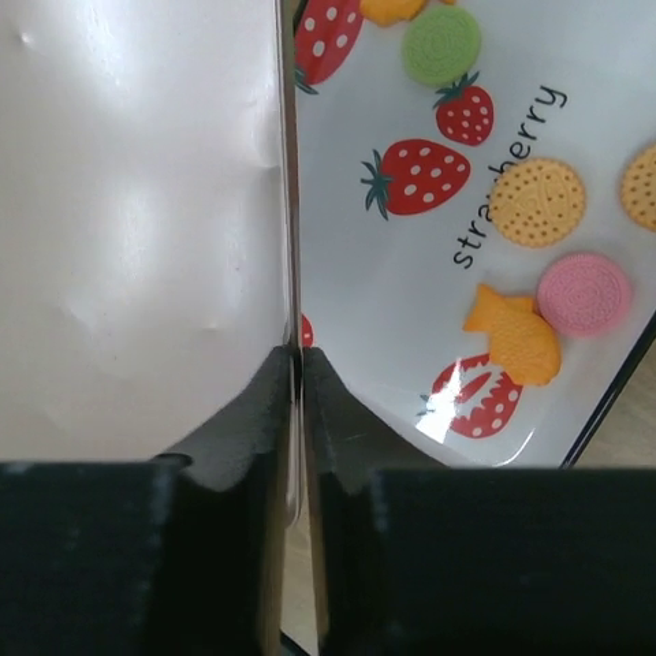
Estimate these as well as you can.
In the camera view, does sliding the green disc at [443, 40] away from the pink disc at [585, 293] mean moving it left or right? left
To check whether a tray fits between them, you run a ruler from the green disc at [443, 40] toward the pink disc at [585, 293]. Which way in the picture does it point, left or right? right
With x growing to the right, is centre_x minus the orange fish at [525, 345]'s x less than zero? yes
Rejecting the object shown lower in the frame, which of the pink disc at [585, 293] or the green disc at [443, 40] would be chosen? the green disc
If each half of the frame held a separate inventory, which half's inventory, left or right, would be missing the orange fish? left
